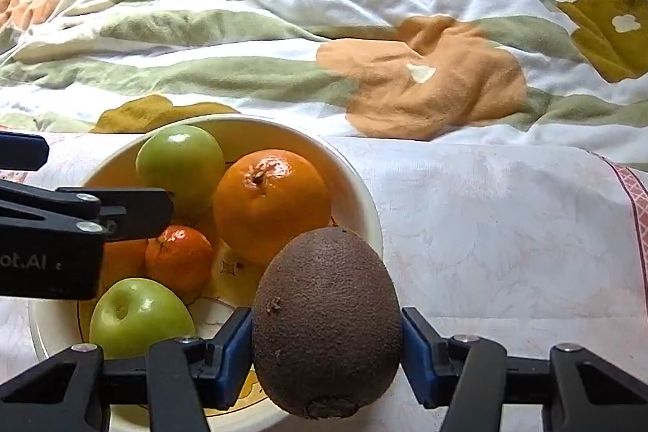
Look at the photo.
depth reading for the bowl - 9.0in
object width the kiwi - 1.5in
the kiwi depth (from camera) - 4.4in
